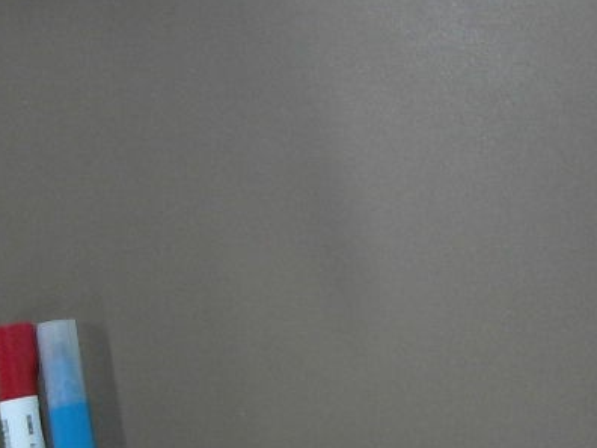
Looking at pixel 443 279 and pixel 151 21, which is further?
pixel 151 21

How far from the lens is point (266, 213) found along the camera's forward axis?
31.1cm

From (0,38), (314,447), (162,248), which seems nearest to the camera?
(314,447)

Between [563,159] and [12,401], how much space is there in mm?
257

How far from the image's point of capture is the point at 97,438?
0.989 ft

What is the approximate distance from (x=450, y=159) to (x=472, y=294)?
2.42 inches

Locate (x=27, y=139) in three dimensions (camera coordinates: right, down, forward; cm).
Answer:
(-11.9, -3.7, 32.6)

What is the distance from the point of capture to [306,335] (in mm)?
301

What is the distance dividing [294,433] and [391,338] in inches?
2.28

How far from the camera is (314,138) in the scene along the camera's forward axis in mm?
315

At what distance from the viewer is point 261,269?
307 mm

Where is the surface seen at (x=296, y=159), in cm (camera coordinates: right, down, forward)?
(-0.1, -2.9, 31.4)

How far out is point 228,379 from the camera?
0.985 ft

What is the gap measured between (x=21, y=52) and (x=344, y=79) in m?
0.146

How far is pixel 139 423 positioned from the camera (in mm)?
301

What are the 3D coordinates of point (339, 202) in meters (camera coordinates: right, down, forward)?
(0.019, -0.009, 0.309)

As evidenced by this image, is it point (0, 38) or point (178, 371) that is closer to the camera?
point (178, 371)

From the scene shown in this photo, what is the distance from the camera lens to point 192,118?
0.321 metres

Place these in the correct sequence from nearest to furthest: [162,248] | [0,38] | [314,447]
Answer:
[314,447], [162,248], [0,38]

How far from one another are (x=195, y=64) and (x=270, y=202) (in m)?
0.072

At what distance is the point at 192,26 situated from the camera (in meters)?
0.329

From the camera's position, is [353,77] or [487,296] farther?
[353,77]

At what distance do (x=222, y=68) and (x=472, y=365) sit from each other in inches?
6.82
